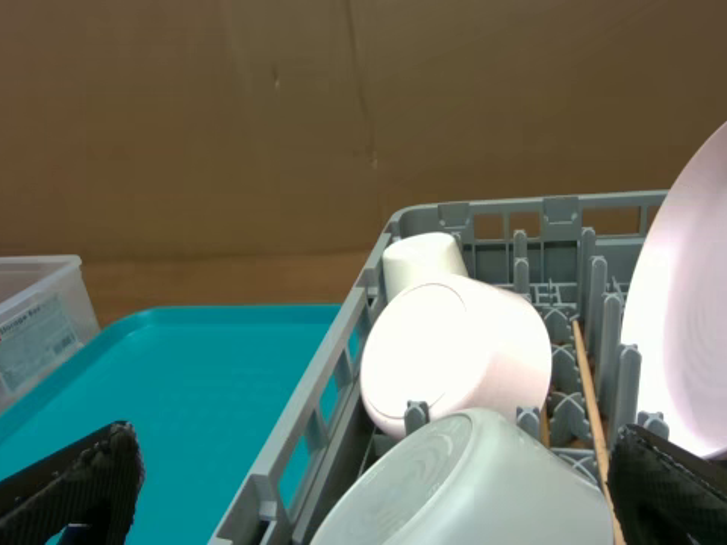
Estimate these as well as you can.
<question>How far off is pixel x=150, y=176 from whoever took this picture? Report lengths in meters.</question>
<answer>0.681 m</answer>
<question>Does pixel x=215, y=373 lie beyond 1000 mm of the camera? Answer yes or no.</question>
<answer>no</answer>
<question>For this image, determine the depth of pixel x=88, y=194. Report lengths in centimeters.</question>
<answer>72.6 cm</answer>
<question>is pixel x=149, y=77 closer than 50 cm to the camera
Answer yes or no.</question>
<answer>no</answer>
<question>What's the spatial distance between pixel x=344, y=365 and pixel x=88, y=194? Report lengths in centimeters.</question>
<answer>60.7 cm</answer>
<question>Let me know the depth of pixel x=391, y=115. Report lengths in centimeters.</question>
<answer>55.8 cm</answer>
